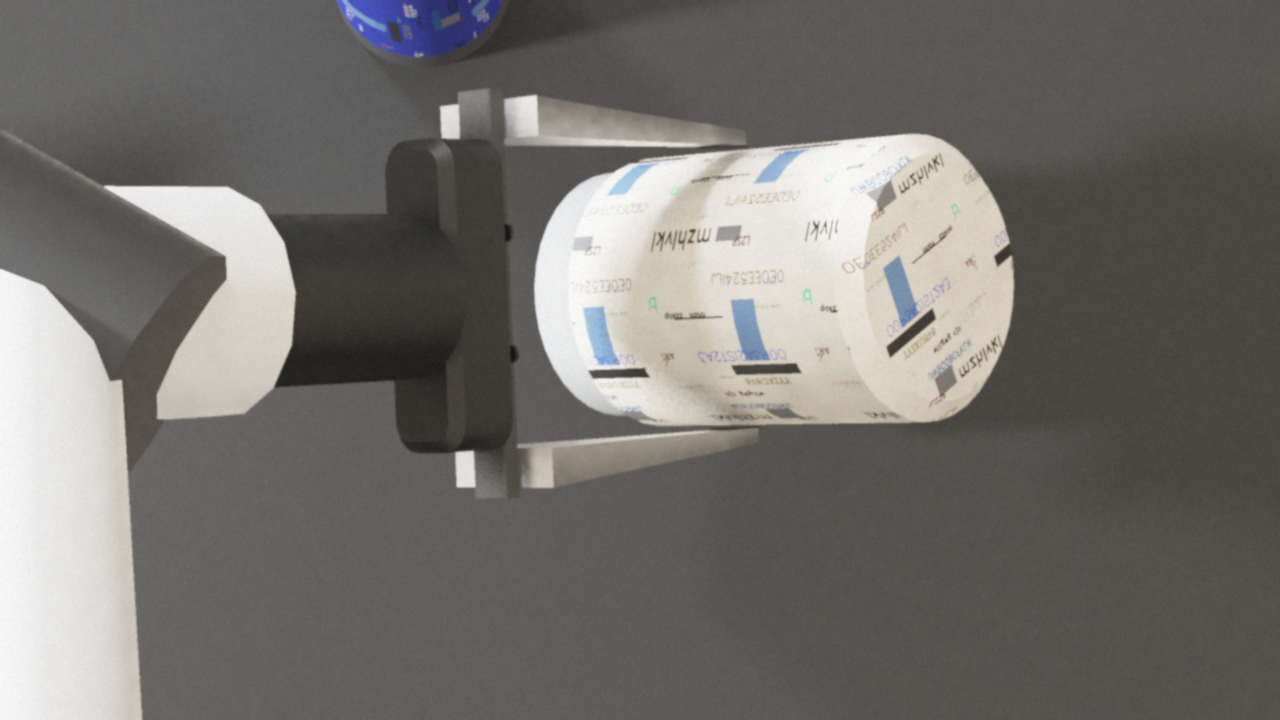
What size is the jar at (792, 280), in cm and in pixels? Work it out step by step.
True size ≈ 15.1 cm
Edge pixels: (535, 288), (1012, 275)
Size in pixels = sqrt((1012 - 535)^2 + (288 - 275)^2) = 477 px
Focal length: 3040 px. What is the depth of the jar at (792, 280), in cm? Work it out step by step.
Distance from the camera = focal length * true size / size in pixels = 3040 * 15.1 / 477 = 96.2 cm
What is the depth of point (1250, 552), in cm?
106.3
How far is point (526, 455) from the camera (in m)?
0.858
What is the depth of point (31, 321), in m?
0.688
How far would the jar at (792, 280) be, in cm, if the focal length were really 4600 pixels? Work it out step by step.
Distance from the camera = focal length * true size / size in pixels = 4600 * 15.1 / 477 = 145.6 cm
